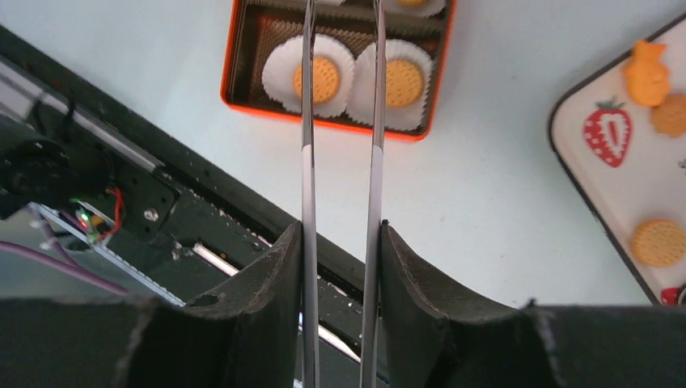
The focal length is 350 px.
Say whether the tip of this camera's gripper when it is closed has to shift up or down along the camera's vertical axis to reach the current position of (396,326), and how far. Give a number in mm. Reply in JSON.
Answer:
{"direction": "down", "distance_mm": 21}

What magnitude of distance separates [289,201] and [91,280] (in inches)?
10.02

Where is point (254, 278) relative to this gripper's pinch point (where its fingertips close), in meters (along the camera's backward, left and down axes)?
(0.060, 0.022, 0.005)

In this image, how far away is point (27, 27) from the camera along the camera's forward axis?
398 millimetres

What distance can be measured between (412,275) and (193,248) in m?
0.364

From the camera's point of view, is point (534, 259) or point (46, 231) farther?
point (46, 231)

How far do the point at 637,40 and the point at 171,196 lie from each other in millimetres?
508

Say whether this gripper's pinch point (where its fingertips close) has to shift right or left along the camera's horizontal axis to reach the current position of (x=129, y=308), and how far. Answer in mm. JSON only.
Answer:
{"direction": "left", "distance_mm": 19}

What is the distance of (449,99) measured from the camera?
36.1 cm

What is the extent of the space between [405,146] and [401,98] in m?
0.051

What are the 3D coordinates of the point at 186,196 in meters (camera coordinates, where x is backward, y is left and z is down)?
(-0.396, 0.182, 0.002)

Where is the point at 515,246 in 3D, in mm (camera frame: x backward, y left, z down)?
(-369, -180, 56)

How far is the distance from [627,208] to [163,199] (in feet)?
1.623

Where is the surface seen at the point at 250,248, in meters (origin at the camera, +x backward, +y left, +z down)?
(-0.395, 0.108, 0.062)

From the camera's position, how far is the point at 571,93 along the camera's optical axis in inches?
13.12

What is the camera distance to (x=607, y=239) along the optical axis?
358 mm

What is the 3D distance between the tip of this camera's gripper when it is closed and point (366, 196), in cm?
23.2

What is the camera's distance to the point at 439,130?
0.365 meters

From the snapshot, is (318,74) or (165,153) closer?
(318,74)

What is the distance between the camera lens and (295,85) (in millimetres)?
364

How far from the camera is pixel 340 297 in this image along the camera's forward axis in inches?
15.34

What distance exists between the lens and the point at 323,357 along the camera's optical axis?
39.6 centimetres

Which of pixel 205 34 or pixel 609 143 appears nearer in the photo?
pixel 609 143

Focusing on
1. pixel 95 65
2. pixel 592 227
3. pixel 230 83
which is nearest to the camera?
pixel 230 83

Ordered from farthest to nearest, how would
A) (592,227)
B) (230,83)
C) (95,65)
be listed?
(95,65)
(592,227)
(230,83)

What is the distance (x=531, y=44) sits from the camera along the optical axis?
348 mm

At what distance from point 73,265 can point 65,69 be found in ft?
0.754
